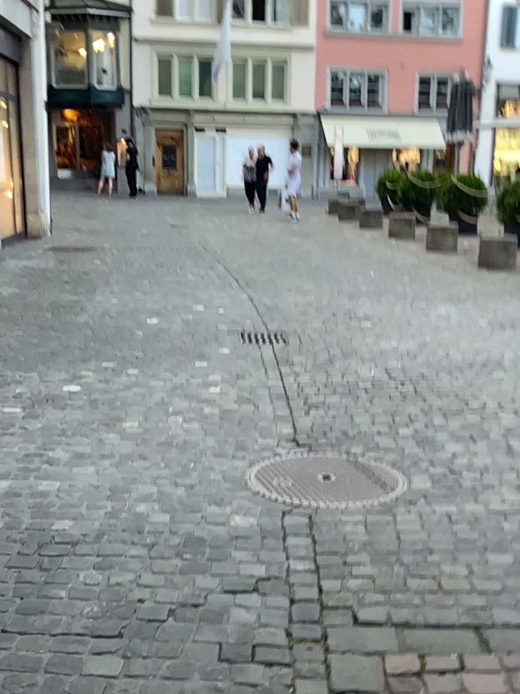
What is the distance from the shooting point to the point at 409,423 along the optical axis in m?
4.74

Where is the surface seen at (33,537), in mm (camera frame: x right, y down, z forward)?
(-811, 682, 3192)

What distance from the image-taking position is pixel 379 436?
179 inches

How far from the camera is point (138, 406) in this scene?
4.96 meters

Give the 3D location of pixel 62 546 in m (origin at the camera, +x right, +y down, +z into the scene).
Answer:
(-0.69, 0.70, 3.13)

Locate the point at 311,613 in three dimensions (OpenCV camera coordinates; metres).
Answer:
(0.16, 0.82, 2.73)

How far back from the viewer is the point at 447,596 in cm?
284

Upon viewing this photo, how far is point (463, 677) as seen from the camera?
2.37 metres

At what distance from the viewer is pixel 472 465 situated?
161 inches

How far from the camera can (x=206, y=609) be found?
2736 millimetres

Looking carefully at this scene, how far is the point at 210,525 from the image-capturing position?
3.40 m

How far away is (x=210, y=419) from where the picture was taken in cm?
480
